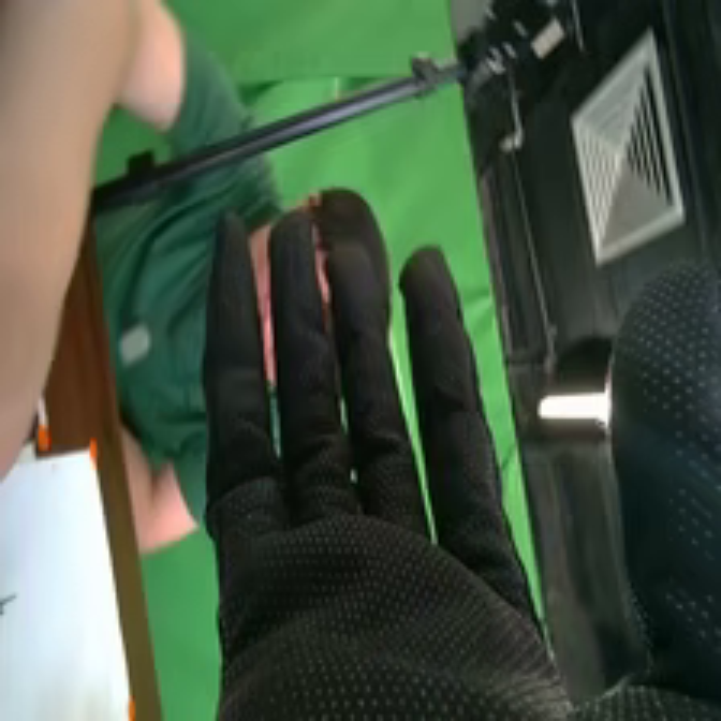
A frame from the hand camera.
Prompt: For the log: distance between the point at [519, 255] and the point at [590, 574]?
a) 0.88 m
b) 1.29 m
c) 1.90 m
d) 0.60 m
Response: b

Prompt: Please tell me the depth of the point at [88, 413] as seen from the camera.
a) 0.18 m
b) 0.75 m
c) 0.36 m
Response: c

Prompt: The point at [535, 255] — depth?
a) 2.46 m
b) 4.02 m
Response: a

Prompt: Are the camera and the point at [590, 574] separated by more than 2 m?
a) No
b) Yes
Response: b

Prompt: Is the point at [516, 152] more remote from the camera than the point at [130, 197]?
a) Yes
b) No
Response: a

Prompt: How far is the point at [468, 249] from me, looking through this camera?
a) 4.23 m
b) 0.85 m
c) 2.48 m
d) 1.45 m
Response: d

Prompt: Estimate the camera's range to the point at [519, 255].
a) 5.55 m
b) 11.87 m
c) 2.60 m
d) 1.22 m
Response: c

